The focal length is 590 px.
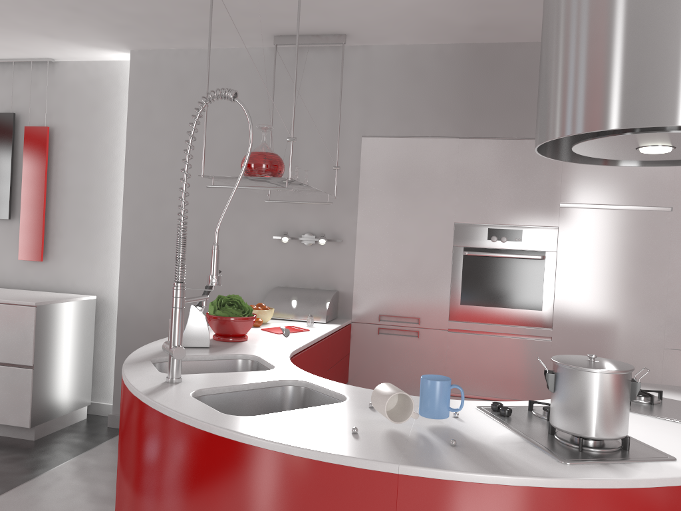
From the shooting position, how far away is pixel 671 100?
136 cm

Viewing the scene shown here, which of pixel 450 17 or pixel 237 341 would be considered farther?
pixel 450 17

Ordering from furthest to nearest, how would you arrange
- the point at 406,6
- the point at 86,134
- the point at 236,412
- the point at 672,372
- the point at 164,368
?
the point at 86,134 > the point at 672,372 > the point at 406,6 > the point at 164,368 > the point at 236,412

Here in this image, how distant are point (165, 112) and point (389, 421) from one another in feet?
10.2

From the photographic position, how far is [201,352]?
2.36 meters

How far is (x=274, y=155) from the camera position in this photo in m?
2.80

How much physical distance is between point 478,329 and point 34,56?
12.1 ft

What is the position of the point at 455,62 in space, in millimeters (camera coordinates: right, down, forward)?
(699, -1170, 3571)

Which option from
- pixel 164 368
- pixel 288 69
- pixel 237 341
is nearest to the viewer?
pixel 164 368

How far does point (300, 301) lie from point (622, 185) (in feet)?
6.47

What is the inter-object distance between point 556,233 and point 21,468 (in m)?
3.31

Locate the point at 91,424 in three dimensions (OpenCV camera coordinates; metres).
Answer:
(-1.73, 1.18, 4.10)

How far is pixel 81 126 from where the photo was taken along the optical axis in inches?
172

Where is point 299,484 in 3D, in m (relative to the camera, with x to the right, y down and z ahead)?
(-0.09, 0.51, 1.31)

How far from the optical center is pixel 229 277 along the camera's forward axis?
12.8ft

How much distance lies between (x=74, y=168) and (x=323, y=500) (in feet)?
12.6

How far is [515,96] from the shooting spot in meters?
3.50

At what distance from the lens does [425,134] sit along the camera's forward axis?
11.9ft

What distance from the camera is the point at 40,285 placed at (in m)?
4.45

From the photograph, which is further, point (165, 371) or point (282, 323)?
point (282, 323)

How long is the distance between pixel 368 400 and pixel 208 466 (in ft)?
1.71

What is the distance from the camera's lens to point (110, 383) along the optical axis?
4322mm

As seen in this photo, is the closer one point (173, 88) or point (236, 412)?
point (236, 412)
